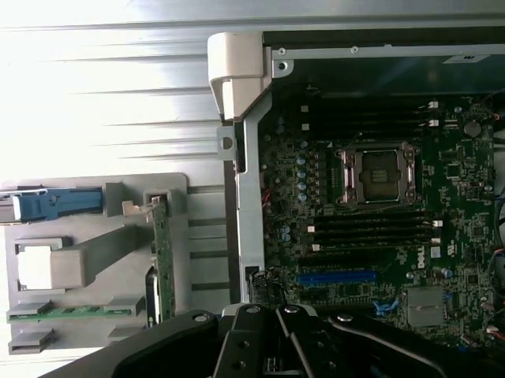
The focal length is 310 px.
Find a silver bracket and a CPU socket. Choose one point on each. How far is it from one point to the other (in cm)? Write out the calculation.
Silver bracket: pixel (226, 143), depth ≈ 22.4 cm
CPU socket: pixel (379, 169), depth ≈ 36.1 cm
Difference in the image plane ≈ 16.7 cm
Depth difference = 36.1 − 22.4 = 13.7 cm
Total distance = √(difference in the image plane² + depth difference²) = √(16.7² + 13.7²) = 21.6 cm
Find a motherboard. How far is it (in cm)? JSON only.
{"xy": [377, 189], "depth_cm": 36.1}
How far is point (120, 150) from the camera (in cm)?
37.4
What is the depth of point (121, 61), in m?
0.370
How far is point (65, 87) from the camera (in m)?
0.370
